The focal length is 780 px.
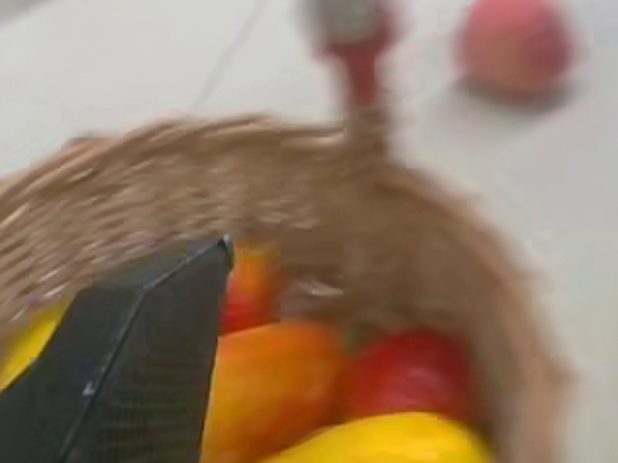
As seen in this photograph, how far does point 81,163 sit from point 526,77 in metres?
0.233

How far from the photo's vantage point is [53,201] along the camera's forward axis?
0.866ft

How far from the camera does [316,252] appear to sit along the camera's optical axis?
0.296m

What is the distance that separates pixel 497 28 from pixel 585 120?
66 millimetres

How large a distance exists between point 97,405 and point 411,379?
18.7 cm

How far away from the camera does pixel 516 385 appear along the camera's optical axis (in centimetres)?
20.9

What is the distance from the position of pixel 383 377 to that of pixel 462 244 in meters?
0.049

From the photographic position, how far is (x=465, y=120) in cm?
39.3

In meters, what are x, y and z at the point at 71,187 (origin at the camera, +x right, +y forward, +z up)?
(-0.077, 0.265, 0.015)

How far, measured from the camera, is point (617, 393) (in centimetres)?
28.5

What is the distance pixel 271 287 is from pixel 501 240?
0.102 meters

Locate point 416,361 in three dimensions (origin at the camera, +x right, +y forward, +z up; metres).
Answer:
(0.035, 0.247, -0.042)

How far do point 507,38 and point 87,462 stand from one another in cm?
36.3

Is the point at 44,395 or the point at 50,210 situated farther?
the point at 50,210

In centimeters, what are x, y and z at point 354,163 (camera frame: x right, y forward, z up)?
(1.6, 26.2, 2.3)

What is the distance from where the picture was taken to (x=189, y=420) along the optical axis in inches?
3.38

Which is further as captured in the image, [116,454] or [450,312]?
[450,312]

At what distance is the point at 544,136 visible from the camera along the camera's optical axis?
38.1cm

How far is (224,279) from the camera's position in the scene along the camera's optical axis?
10.2cm

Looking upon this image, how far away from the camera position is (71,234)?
273 millimetres
